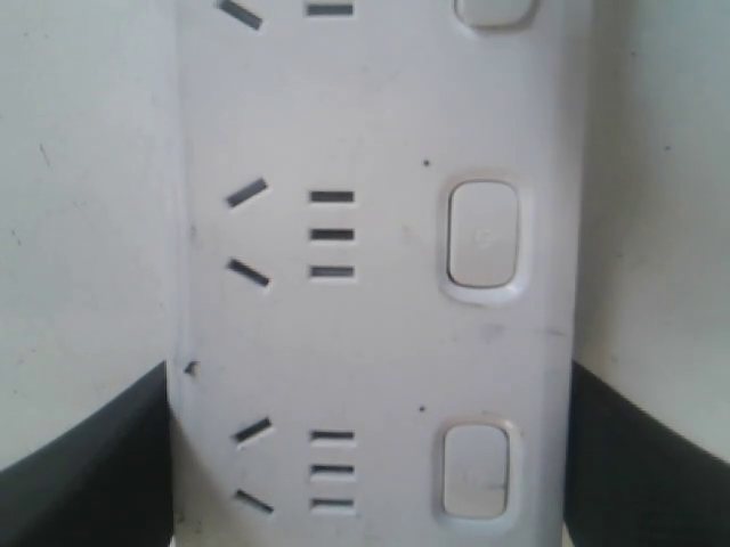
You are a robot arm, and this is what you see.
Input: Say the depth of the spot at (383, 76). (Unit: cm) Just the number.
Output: 7.5
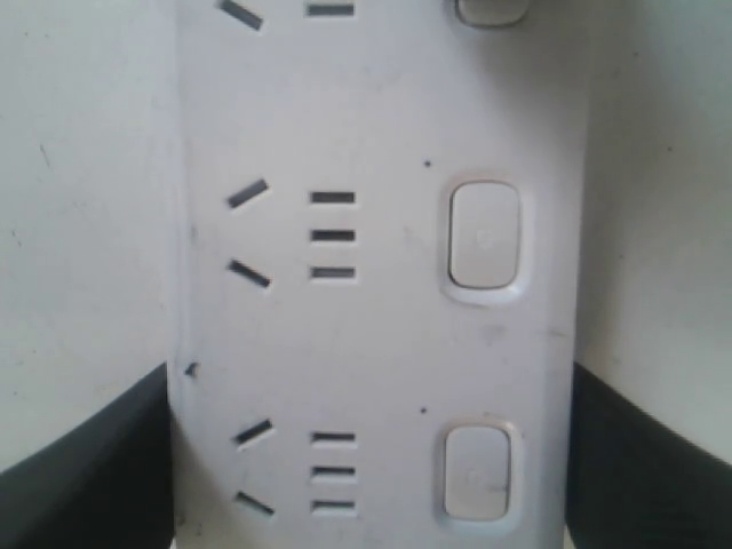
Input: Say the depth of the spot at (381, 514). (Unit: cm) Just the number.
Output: 8.2
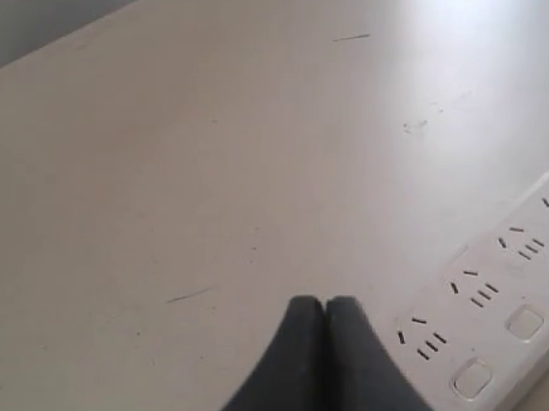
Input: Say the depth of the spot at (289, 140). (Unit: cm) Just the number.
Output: 46.0
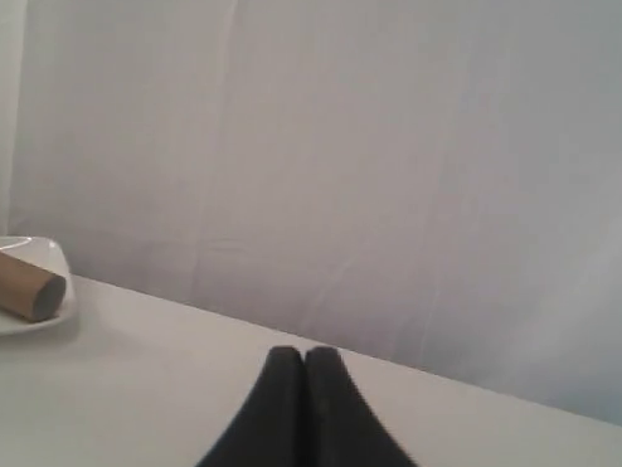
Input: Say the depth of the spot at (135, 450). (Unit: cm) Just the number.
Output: 46.2
